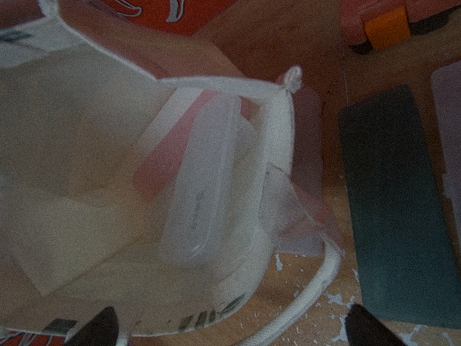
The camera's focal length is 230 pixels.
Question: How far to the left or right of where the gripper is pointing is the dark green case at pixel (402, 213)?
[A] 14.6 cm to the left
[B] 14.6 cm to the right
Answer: B

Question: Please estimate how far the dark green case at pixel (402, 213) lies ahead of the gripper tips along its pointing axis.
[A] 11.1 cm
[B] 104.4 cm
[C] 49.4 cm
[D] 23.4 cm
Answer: A

